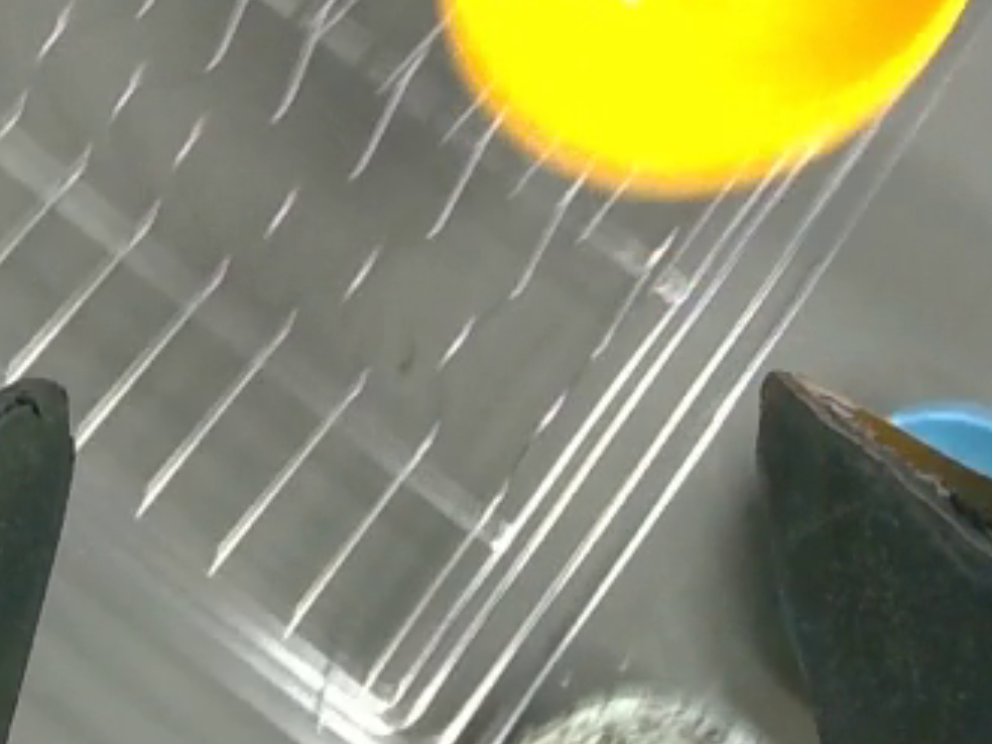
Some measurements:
Suppose the glossy round orange bowl at (x=657, y=22) gets flicked horizontally so it crosses the whole picture before leaving. Does it go left or right?
A: left
B: right
-> A
Sharing only one half of the picture, right or left, which half would mostly show the glossy round orange bowl at (x=657, y=22)?
A: right
B: left
-> A
